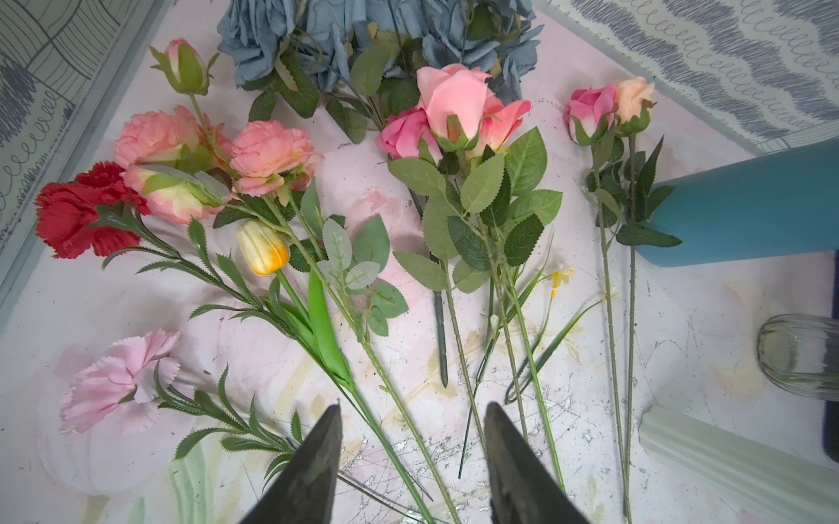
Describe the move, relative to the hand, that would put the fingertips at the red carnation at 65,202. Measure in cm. left: 22 cm, up: 3 cm, forward: 11 cm
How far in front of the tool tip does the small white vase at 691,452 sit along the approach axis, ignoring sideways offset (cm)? roughly 12 cm
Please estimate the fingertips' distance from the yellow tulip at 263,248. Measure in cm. roughly 19 cm
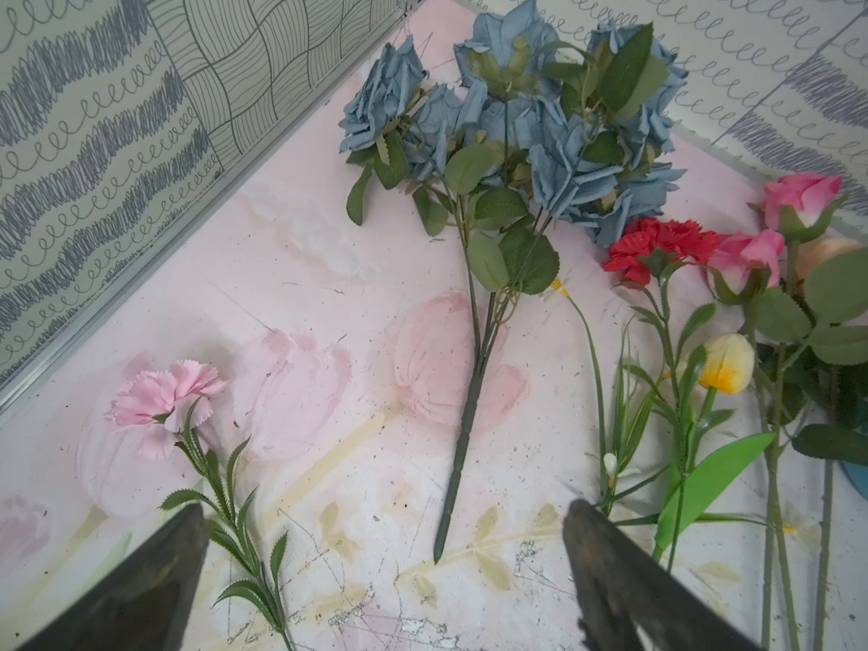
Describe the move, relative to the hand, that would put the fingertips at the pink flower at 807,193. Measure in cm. right: 36 cm, up: 4 cm, forward: 26 cm
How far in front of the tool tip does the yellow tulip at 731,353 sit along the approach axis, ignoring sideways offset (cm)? roughly 17 cm
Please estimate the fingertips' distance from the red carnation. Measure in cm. roughly 30 cm
